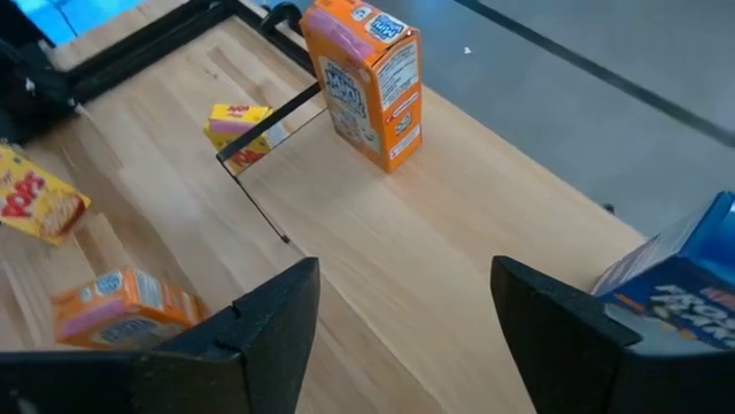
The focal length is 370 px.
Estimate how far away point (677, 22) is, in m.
1.781
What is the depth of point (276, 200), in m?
0.326
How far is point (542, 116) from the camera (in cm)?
159.3
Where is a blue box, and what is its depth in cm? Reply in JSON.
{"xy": [678, 276], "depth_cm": 16.1}
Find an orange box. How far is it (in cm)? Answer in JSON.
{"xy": [368, 81], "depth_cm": 23.2}
